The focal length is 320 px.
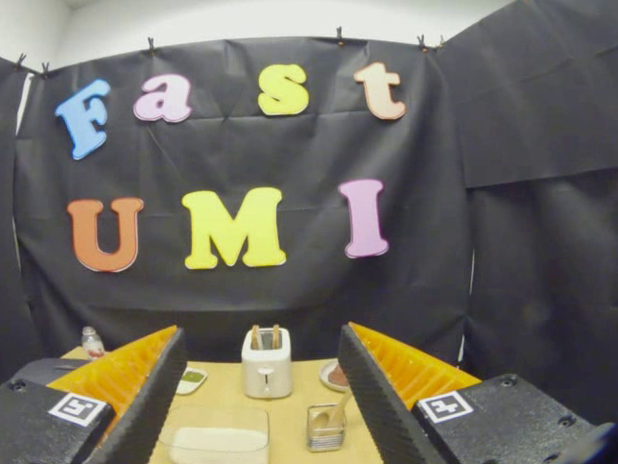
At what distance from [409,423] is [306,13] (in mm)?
1901

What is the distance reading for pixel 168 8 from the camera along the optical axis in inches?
48.55

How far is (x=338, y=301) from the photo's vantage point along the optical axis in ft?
3.588

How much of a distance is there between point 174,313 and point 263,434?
605 millimetres

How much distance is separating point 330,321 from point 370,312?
0.156 metres

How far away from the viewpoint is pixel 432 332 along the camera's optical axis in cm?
113.2

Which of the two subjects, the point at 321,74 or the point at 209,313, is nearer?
the point at 209,313

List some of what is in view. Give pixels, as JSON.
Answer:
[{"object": "rice container", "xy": [220, 447]}]

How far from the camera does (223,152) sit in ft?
3.461

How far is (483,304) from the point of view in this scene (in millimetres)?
1042

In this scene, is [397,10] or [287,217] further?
[397,10]

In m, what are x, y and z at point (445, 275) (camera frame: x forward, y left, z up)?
(1.134, -0.547, -0.197)

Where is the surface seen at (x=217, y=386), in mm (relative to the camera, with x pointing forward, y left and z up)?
(759, 239, -510)

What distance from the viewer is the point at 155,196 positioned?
997 mm

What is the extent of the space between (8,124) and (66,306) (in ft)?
2.848

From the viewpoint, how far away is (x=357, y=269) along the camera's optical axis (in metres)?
1.106

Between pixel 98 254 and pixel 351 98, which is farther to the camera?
pixel 351 98

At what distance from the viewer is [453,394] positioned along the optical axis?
7.7 centimetres
